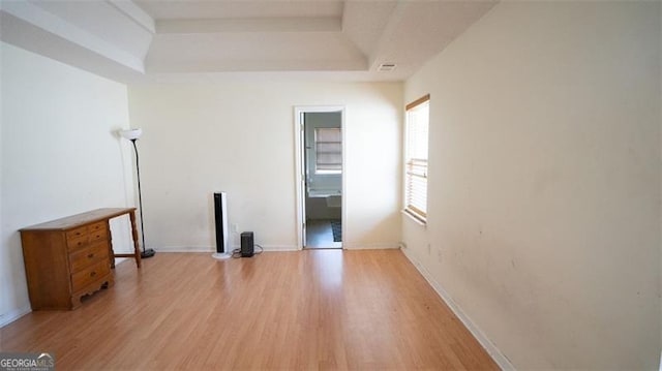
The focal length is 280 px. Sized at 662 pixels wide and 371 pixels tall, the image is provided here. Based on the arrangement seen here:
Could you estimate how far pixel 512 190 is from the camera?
5.74 feet

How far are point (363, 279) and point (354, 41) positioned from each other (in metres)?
2.60

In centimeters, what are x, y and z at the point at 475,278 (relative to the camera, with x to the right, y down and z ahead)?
(112, 72, 220)

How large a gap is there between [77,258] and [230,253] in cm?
174

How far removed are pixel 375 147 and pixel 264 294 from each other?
245 centimetres

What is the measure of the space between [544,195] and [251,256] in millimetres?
3484

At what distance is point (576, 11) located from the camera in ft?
4.25

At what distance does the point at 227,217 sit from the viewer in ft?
13.6

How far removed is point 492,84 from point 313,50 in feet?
6.61

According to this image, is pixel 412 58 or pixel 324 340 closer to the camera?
pixel 324 340

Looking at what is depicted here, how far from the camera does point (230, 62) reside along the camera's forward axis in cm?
332

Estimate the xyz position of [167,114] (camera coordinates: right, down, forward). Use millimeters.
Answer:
(-2322, -1011, 3998)

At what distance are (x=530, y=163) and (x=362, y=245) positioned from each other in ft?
9.57

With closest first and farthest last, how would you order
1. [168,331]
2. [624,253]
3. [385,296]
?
[624,253] → [168,331] → [385,296]

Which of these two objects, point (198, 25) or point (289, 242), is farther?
point (289, 242)

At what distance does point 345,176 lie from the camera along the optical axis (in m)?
4.10

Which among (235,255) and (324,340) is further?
(235,255)

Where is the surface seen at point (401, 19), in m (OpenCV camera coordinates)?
(0.53, -1.24, 2.10)

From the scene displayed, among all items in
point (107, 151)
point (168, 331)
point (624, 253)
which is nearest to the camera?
point (624, 253)

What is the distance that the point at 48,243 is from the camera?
2.52 m

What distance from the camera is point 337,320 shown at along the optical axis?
240 cm

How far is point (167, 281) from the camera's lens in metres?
3.22

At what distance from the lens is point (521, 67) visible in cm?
165
